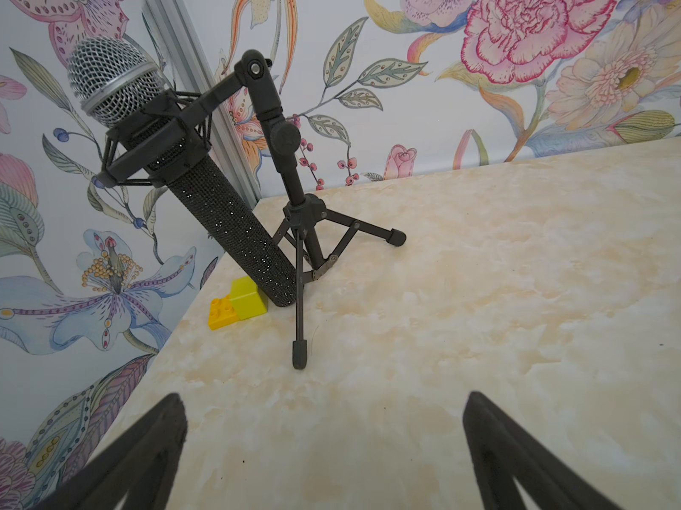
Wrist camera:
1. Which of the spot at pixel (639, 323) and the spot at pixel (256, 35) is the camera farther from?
the spot at pixel (256, 35)
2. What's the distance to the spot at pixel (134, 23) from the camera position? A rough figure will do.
about 33 cm
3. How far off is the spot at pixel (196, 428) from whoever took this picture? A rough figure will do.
about 22 cm
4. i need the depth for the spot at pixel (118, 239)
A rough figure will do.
about 31 cm
